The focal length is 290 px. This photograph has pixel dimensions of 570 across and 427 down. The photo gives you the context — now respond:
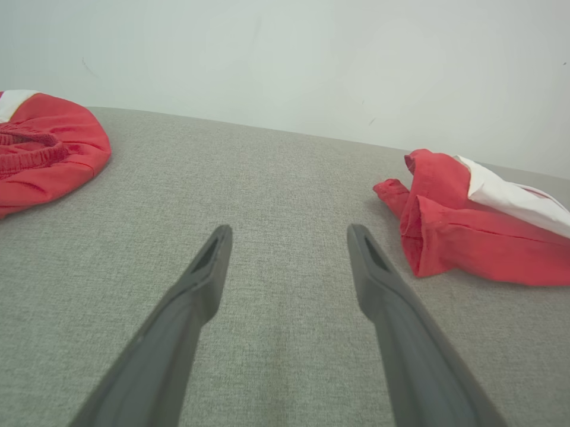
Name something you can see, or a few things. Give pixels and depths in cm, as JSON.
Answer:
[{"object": "red-and-white crumpled cloth garment", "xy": [500, 249], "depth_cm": 22.0}, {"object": "elastic waistband", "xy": [10, 168], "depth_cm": 21.8}]

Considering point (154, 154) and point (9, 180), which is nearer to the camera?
point (9, 180)

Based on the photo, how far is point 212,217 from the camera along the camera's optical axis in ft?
0.803

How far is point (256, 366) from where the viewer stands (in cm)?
16.4

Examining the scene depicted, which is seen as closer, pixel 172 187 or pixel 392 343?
pixel 392 343

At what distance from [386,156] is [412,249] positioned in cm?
23.0

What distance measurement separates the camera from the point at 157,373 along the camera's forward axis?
0.060 metres

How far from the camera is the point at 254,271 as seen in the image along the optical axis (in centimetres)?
21.0

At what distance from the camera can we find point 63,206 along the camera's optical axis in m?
0.230

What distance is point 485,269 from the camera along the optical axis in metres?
0.222

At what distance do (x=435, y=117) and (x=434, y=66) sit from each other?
0.106 meters

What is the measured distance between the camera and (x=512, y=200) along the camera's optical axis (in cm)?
22.3

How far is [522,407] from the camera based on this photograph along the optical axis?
16.9 centimetres

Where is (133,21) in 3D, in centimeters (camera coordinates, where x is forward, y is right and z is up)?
(52.6, -27.3, 34.8)

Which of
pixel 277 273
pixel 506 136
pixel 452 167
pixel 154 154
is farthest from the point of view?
pixel 506 136

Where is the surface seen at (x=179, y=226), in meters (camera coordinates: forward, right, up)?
(0.232, -0.085, -0.011)

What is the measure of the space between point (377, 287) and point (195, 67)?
612 millimetres

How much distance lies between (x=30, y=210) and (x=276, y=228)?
0.196 m
